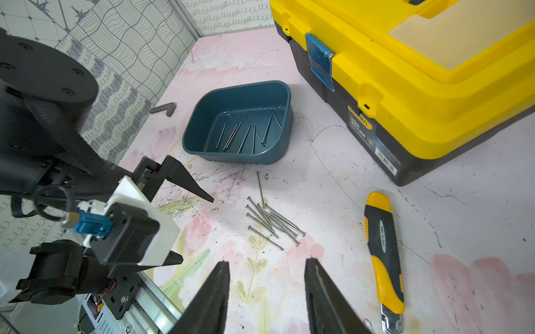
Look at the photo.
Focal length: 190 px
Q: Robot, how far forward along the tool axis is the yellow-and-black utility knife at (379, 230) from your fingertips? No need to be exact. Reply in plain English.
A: Depth-wise, along the approach, the yellow-and-black utility knife at (379, 230) lies in front of the fingers by 12 centimeters.
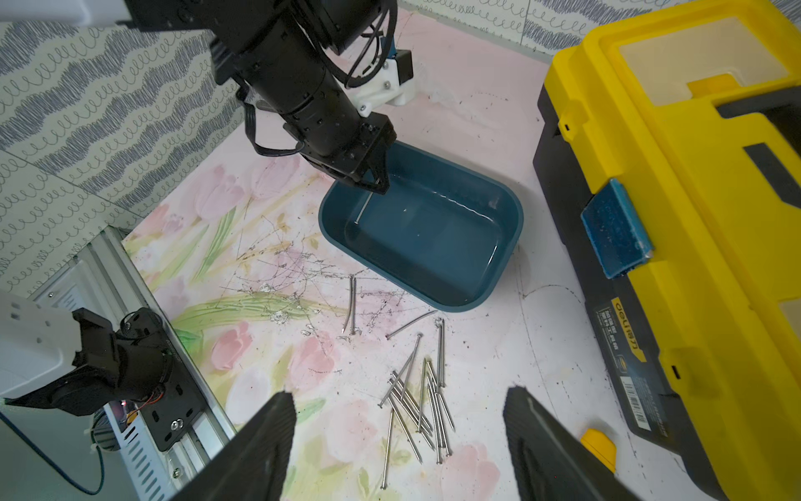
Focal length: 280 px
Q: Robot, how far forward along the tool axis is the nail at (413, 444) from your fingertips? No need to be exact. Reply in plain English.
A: Depth-wise, along the approach, the nail at (413, 444) lies in front of the fingers by 13 centimeters.
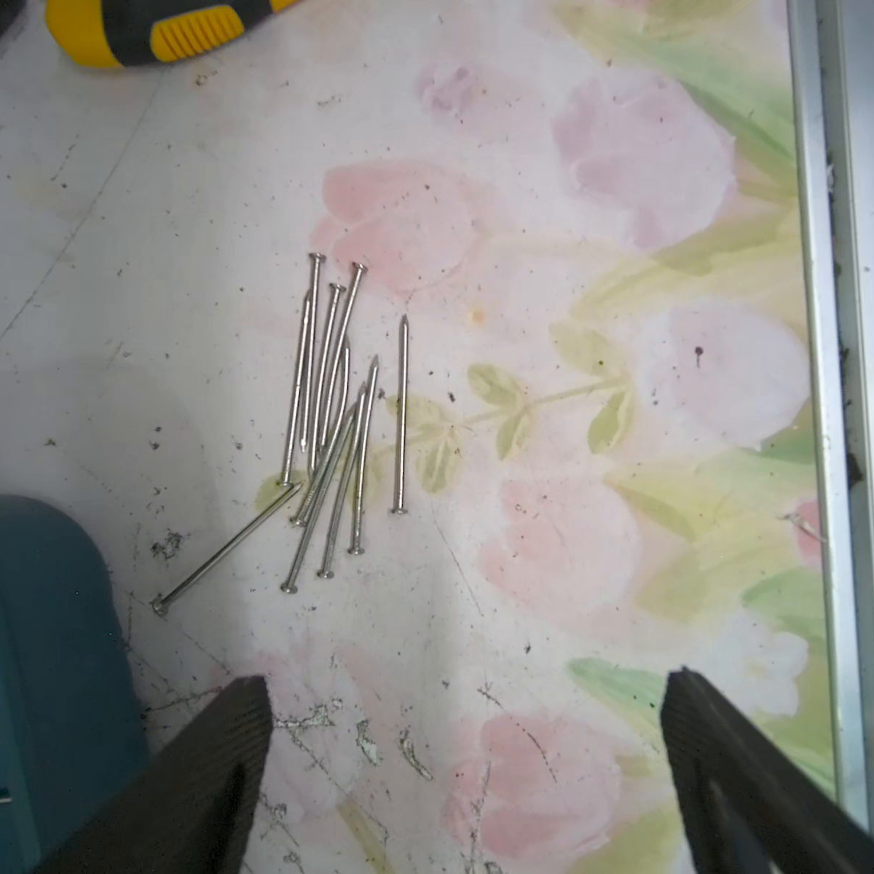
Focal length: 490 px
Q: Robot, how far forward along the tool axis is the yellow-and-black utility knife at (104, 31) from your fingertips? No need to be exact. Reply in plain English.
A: Depth-wise, along the approach, the yellow-and-black utility knife at (104, 31) lies in front of the fingers by 16 centimeters.
